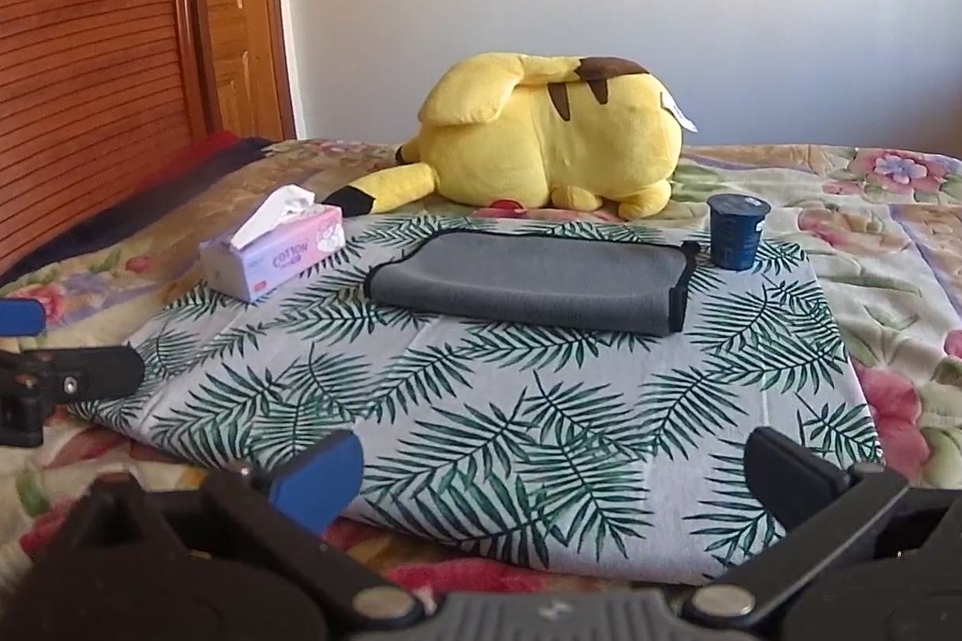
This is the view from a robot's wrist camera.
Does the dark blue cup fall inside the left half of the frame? No
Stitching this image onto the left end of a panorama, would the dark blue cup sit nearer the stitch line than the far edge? Yes
